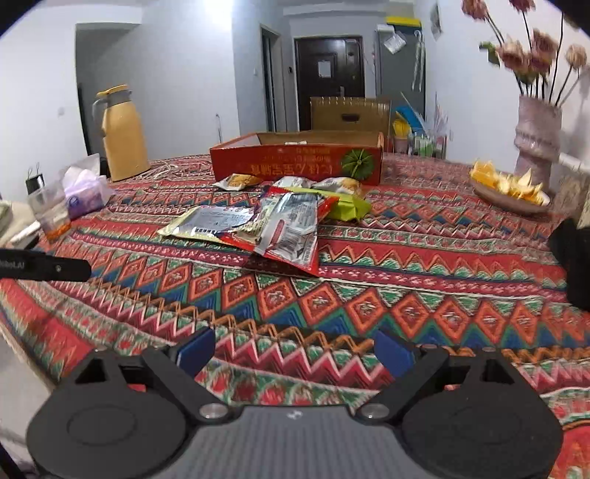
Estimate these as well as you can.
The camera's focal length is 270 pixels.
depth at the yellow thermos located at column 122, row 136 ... 64.5 cm.
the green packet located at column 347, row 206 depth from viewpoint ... 32.7 cm.
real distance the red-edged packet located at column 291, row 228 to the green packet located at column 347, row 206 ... 10.4 cm.
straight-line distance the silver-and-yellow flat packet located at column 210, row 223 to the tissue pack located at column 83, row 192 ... 39.1 cm.
